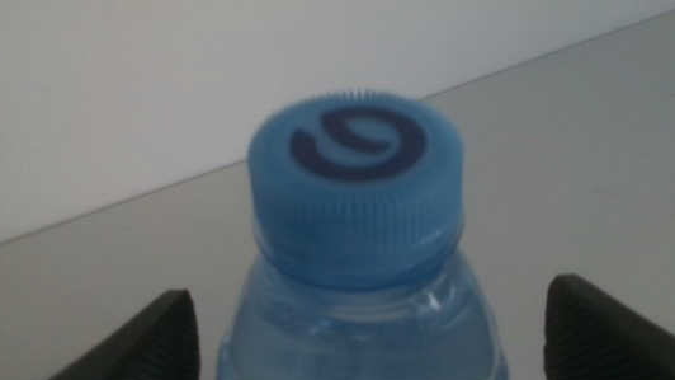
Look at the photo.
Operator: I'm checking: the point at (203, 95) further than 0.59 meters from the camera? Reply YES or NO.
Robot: NO.
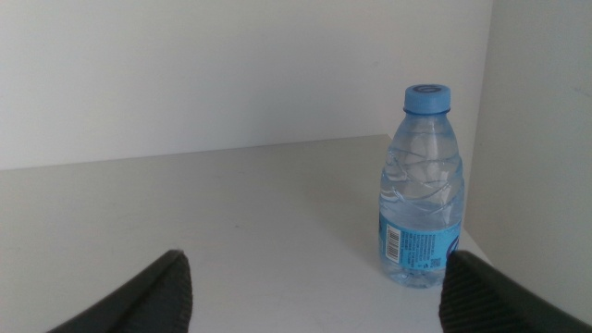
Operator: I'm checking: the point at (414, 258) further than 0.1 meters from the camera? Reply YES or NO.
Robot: YES.
